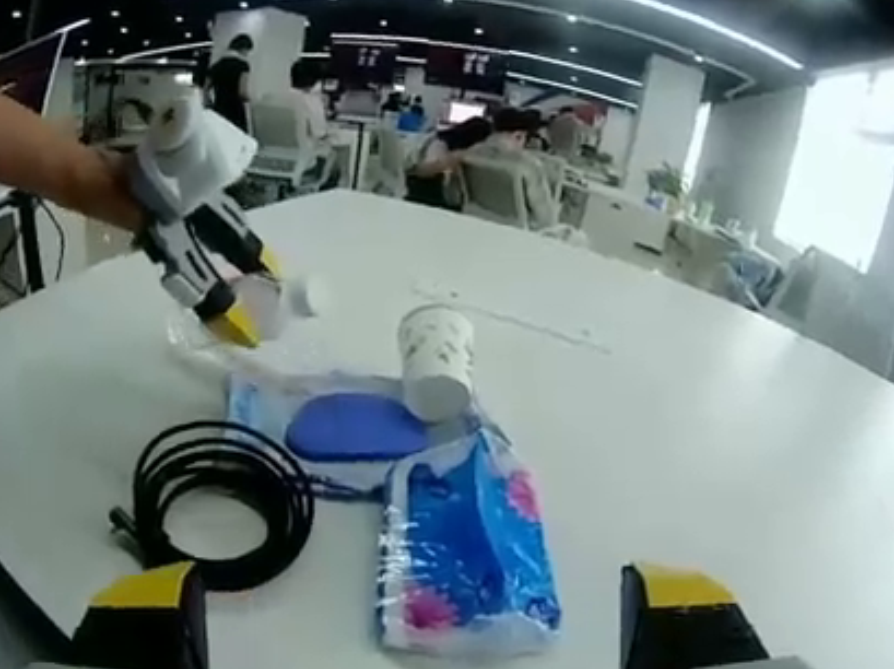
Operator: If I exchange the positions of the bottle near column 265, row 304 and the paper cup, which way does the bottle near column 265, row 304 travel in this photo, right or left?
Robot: right
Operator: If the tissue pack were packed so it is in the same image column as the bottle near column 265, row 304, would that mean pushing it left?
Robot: yes
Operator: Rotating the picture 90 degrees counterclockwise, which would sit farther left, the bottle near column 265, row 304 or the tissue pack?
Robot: the bottle
